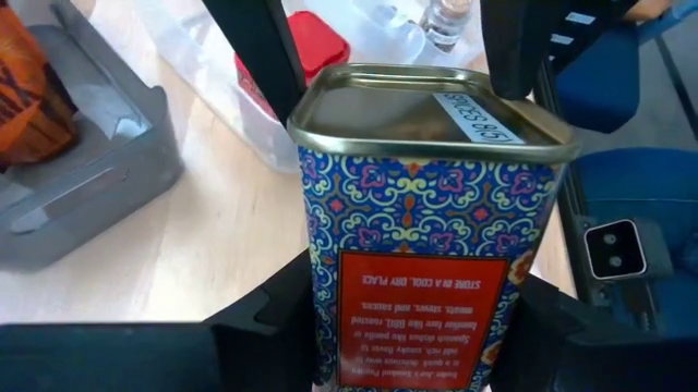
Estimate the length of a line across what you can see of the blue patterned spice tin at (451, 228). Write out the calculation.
Actual size ≈ 4.1 cm
Opposite edges: (308, 228), (544, 228)
Apparent size = 544 - 308 = 236 px
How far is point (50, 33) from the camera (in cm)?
28.1
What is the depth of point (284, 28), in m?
0.087
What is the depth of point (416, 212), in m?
0.058
